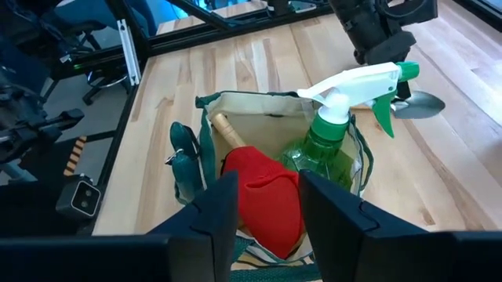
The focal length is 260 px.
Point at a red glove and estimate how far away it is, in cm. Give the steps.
Position in the image: (263, 196)
Endpoints: (249, 145), (291, 252)
Size in the image = √((291 − 249)² + (252 − 145)²) = 115 px
Physical size ≈ 8.8 cm
Distance = focal length × physical size ÷ size in the image = 260 × 8.8 ÷ 115 = 19.9 cm
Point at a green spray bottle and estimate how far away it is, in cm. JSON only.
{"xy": [333, 145], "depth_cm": 23.6}
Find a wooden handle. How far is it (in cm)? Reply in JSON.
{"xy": [227, 129], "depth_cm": 29.4}
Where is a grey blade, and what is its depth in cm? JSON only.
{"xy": [420, 103], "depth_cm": 39.4}
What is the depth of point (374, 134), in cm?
37.7
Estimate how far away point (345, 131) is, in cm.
23.3
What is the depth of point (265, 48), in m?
0.579
